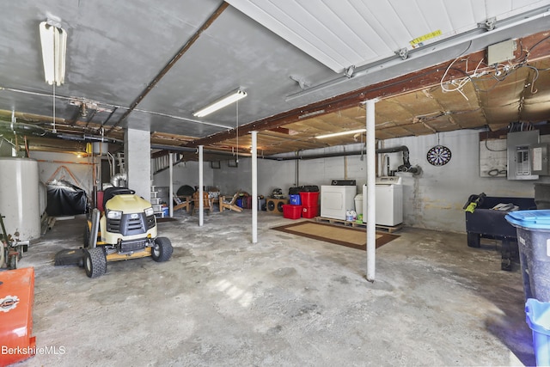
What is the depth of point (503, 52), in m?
1.914
